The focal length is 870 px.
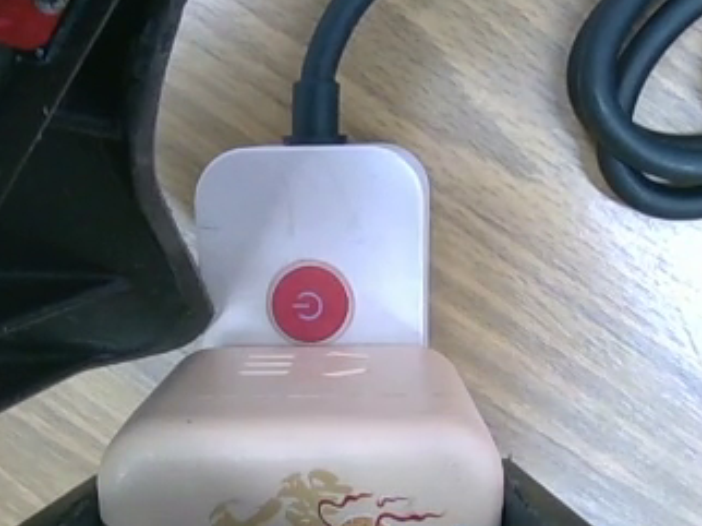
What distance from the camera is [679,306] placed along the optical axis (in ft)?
0.63

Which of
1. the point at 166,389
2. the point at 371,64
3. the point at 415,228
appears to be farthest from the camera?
the point at 371,64

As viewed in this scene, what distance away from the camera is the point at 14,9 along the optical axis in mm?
65

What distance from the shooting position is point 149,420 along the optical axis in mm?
118

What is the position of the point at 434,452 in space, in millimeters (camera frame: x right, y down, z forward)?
(11, 25, 113)

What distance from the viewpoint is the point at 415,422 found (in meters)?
0.12

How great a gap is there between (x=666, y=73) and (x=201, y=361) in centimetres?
11.4

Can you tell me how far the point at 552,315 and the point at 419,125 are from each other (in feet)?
0.17

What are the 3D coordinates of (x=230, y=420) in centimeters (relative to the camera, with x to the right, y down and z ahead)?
(-1.7, 2.2, 11.6)

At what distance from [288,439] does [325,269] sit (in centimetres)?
6.0

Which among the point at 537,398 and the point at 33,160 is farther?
the point at 537,398

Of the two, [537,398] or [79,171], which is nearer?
[79,171]

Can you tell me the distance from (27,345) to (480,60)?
0.11 m

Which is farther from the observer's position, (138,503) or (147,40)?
(138,503)

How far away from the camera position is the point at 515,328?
0.20 metres

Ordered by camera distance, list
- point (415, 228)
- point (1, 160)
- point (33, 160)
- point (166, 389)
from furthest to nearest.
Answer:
1. point (415, 228)
2. point (166, 389)
3. point (33, 160)
4. point (1, 160)

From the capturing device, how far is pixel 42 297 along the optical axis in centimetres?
12.5

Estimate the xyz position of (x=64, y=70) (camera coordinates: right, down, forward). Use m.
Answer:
(-0.023, -0.015, 0.072)

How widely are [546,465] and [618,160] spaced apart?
0.07 m

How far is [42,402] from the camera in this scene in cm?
21.4

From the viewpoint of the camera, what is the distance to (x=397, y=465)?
0.11 meters

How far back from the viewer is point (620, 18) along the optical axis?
17.2cm

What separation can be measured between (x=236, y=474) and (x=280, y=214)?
0.07 metres
